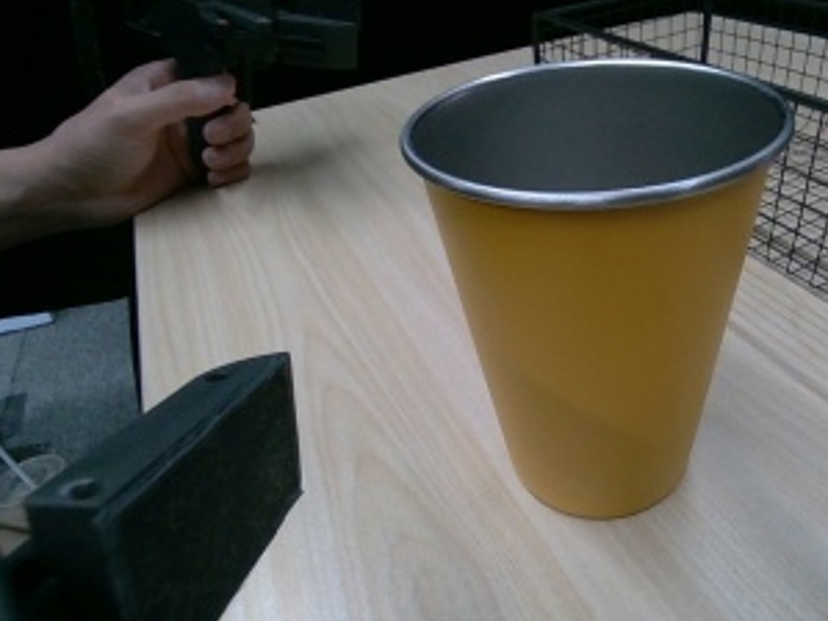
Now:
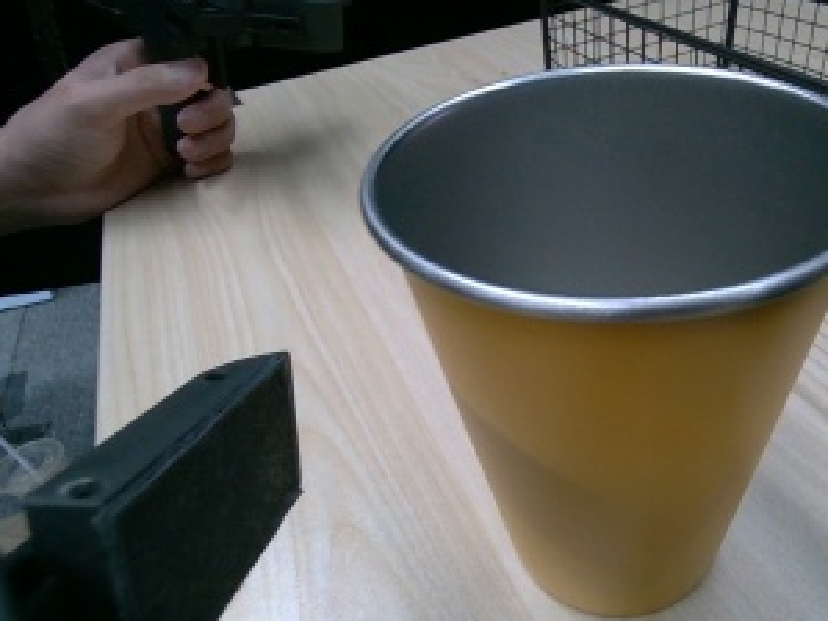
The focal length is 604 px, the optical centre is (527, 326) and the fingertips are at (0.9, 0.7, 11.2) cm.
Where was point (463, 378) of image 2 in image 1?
[476, 283]
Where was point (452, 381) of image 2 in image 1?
[466, 289]
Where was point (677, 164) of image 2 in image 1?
[646, 138]
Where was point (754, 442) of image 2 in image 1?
[712, 325]
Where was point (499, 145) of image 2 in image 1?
[504, 120]
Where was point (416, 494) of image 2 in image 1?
[428, 432]
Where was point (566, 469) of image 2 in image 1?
[557, 366]
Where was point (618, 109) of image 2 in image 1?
[598, 93]
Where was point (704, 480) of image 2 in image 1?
[669, 369]
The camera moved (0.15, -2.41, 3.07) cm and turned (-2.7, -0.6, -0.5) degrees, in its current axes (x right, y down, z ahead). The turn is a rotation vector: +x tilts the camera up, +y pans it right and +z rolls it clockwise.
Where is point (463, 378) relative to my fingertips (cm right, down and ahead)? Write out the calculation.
Match in image 1: (476, 283)
Lens distortion: small
With the camera's turn undone = (476, 283) rotated by (2.7, 0.6, 0.5) degrees = (483, 254)
Parallax in y = 254 - 378 = -124 px
Pixels from centre = 254 - 326 = -72 px
Depth = (focal length * move down - pixels from centre * move ahead) / parallax = (604 * (-2.41) - (-72) * 3.07) / (-124) = (-1455.64 - (-221.04)) / (-124) = -1234.6 / (-124) = 10.0 cm
Right of the camera = (x - centre x) * depth / focal length = (463 - 527) * 10.0 / 604 = -1.1 cm
Down from the camera = (y - centre y) * depth / focal length = (378 - 326) * 10.0 / 604 = 0.9 cm
From the fingertips = (right, down, depth) - fingertips = (-1.1, 0.9, 10.0) - (0.9, 0.7, 11.2) = (-2.0, 0.2, -1.2) cm
If I closed now, would that point be between the fingertips? yes
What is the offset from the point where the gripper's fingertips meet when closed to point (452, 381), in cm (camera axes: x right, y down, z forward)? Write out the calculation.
Match in image 1: (466, 289)
Lens distortion: small
With the camera's turn undone = (466, 289) rotated by (2.7, 0.6, 0.5) degrees = (473, 260)
Parallax in y = 260 - 381 = -121 px
Pixels from centre = 260 - 326 = -66 px
Depth = (focal length * move down - pixels from centre * move ahead) / parallax = (604 * (-2.41) - (-66) * 3.07) / (-121) = (-1455.64 - (-202.62)) / (-121) = -1253.02 / (-121) = 10.4 cm
Right of the camera = (x - centre x) * depth / focal length = (452 - 527) * 10.4 / 604 = -1.3 cm
Down from the camera = (y - centre y) * depth / focal length = (381 - 326) * 10.4 / 604 = 0.9 cm
From the fingertips = (right, down, depth) - fingertips = (-1.3, 0.9, 10.4) - (0.9, 0.7, 11.2) = (-2.2, 0.2, -0.8) cm
If I closed now, would that point be between the fingertips? maybe
